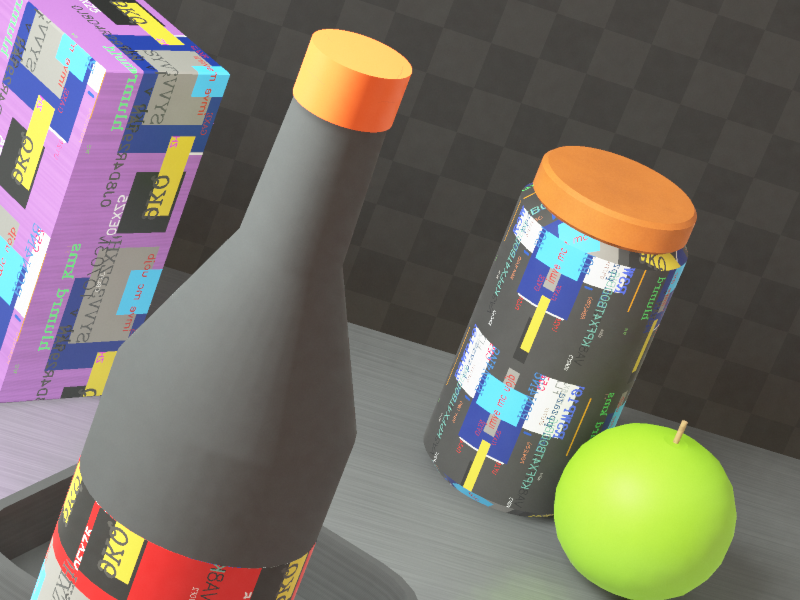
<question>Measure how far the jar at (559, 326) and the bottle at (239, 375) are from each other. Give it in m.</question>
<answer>Around 0.4 m, point to point.</answer>
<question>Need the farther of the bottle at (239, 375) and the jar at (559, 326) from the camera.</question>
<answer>Farther: the jar</answer>
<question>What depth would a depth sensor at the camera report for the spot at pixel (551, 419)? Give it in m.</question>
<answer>It's roughly 1.2 m from the lens.</answer>
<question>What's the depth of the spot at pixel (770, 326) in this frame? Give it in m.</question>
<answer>Estimated at 1.5 m.</answer>
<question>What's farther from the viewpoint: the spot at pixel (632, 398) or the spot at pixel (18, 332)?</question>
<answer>Probably the spot at pixel (632, 398).</answer>
